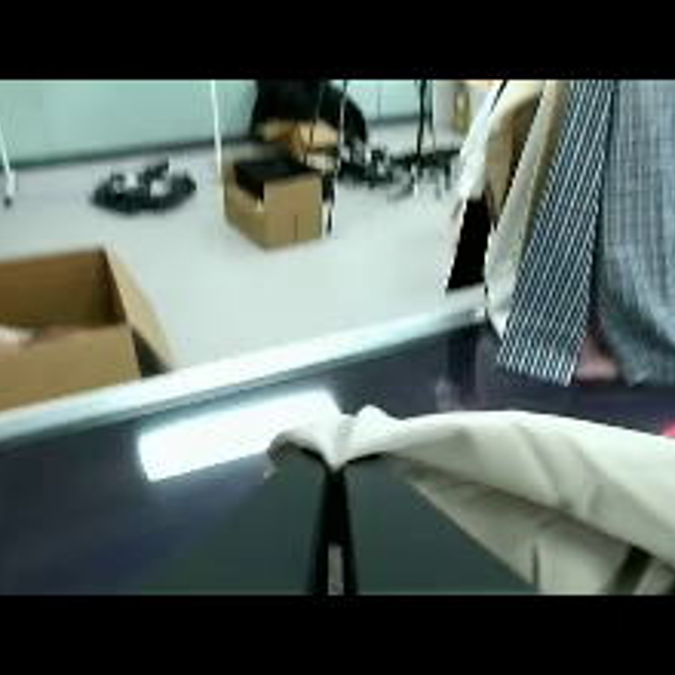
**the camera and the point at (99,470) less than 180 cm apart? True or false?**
true

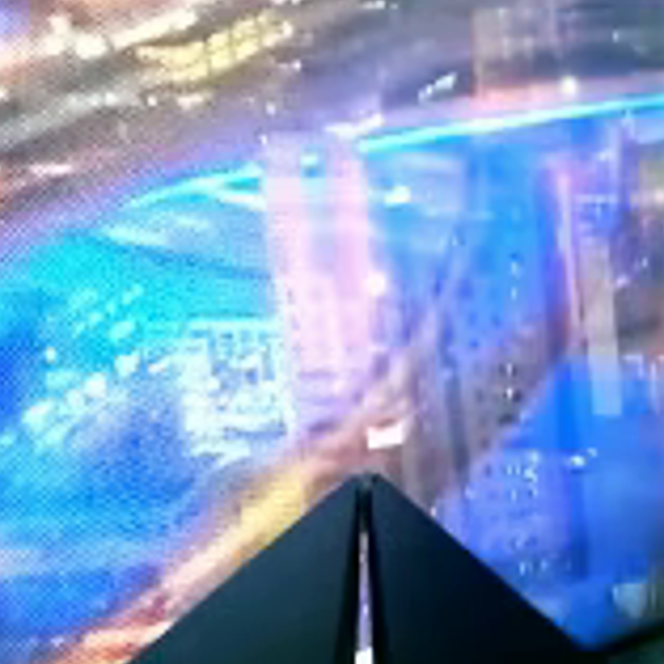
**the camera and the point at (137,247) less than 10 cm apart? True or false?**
false

